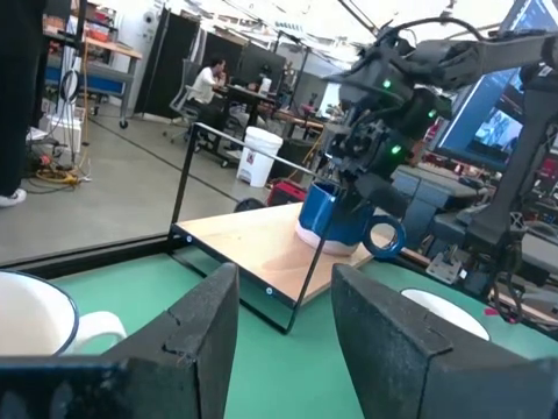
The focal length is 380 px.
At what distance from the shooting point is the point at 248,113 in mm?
4158

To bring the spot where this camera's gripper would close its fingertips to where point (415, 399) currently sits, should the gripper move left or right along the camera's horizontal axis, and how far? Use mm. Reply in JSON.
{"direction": "right", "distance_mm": 20}

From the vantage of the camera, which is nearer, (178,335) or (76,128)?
(178,335)

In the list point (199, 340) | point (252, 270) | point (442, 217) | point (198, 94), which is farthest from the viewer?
point (198, 94)

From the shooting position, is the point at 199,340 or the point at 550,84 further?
the point at 550,84

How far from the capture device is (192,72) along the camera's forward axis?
3960 mm

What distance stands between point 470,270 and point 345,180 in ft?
1.177

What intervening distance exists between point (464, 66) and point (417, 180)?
2.088 ft

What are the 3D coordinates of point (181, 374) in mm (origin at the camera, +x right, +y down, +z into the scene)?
(-14, 23, 52)

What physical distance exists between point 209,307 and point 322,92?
176.02 inches

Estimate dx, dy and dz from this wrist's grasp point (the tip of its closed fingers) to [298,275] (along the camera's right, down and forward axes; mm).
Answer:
(20, 59, 347)

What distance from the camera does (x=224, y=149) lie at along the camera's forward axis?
443.0 centimetres

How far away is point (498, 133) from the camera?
1.052 m

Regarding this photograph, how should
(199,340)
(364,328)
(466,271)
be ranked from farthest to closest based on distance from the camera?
(466,271) > (364,328) > (199,340)

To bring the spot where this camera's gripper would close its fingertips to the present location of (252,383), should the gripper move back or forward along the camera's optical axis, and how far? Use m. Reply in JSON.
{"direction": "forward", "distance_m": 0.220}

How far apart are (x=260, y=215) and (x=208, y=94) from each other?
3595 millimetres

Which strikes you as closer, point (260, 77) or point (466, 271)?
point (466, 271)

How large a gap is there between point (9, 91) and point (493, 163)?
192.5 cm

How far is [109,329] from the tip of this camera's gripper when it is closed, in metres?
0.136

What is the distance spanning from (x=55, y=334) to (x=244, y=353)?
0.716 ft

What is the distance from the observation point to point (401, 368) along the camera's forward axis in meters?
0.067

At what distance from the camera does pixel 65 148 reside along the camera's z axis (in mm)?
2609

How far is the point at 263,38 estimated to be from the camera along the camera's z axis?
4337 millimetres

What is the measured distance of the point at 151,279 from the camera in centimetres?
42.4

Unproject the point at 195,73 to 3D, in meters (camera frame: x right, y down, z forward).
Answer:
(-0.894, -1.448, 3.974)

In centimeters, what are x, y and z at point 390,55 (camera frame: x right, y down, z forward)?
(12.3, -17.3, 43.1)

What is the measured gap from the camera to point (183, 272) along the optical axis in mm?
461
